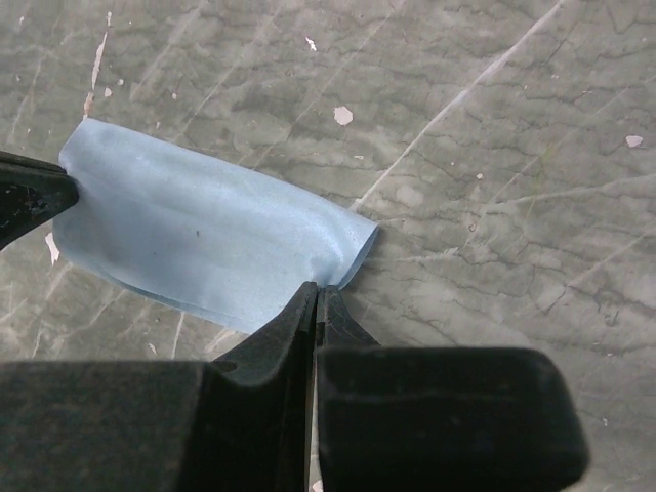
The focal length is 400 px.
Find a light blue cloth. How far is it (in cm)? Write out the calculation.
Position in the image: (217, 240)
Edges: (176, 307), (229, 164)
Size in pixels = sqrt((229 - 176)**2 + (307 - 164)**2) = 153 px
Actual size ~ 6.9 cm
Distance from the camera = focal length * actual size / size in pixels = 400 * 6.9 / 153 = 18.0 cm
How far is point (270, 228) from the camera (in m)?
0.157
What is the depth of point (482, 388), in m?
0.036
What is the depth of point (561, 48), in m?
0.131
